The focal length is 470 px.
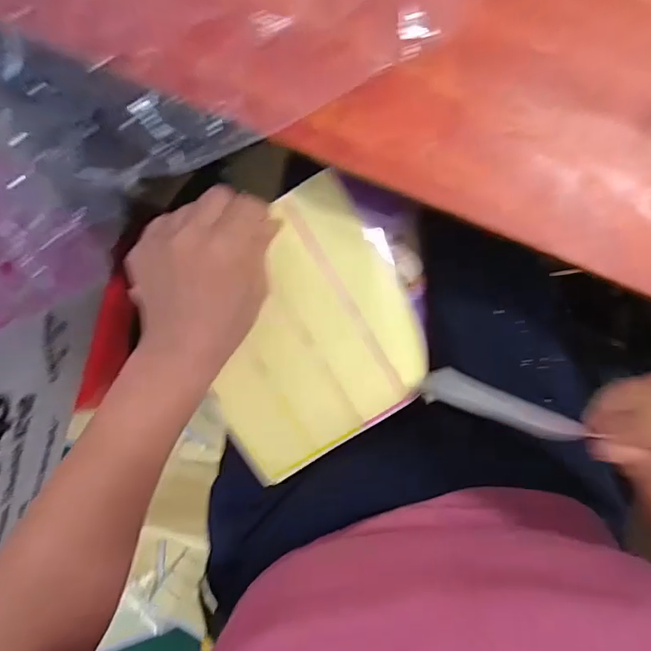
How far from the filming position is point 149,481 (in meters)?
0.300

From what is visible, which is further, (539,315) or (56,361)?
(56,361)

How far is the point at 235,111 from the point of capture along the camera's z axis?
11.69 inches

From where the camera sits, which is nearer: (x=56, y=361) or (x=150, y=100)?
(x=150, y=100)

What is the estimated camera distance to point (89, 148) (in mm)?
308

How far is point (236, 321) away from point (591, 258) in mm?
233

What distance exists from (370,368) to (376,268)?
0.243 ft

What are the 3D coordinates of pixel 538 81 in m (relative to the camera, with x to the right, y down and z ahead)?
(0.133, -0.151, 0.277)

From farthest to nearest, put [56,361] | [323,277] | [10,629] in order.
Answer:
1. [56,361]
2. [323,277]
3. [10,629]

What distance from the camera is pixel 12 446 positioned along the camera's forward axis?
0.518 metres

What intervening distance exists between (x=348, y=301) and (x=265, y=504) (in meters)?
0.165

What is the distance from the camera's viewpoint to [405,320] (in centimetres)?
34.7

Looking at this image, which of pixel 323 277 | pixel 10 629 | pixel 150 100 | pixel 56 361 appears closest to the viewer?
pixel 10 629

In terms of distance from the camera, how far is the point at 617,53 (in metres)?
0.276

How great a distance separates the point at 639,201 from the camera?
275mm

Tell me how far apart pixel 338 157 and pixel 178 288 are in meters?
0.125

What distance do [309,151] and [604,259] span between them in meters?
0.200

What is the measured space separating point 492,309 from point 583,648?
231 millimetres

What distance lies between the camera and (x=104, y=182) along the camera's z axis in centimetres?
31.7

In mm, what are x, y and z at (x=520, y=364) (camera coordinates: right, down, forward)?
(159, 31, 362)

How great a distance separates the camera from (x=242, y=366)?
362 mm

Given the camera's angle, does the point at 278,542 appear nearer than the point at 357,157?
No

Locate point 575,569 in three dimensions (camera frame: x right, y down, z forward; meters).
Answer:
(0.130, 0.125, 0.226)
